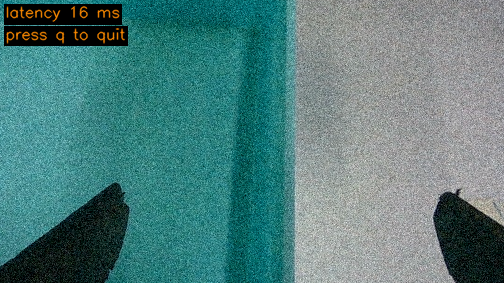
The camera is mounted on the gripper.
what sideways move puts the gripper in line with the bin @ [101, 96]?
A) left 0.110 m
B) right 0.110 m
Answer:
A
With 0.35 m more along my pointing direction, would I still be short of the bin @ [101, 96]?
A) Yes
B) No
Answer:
B
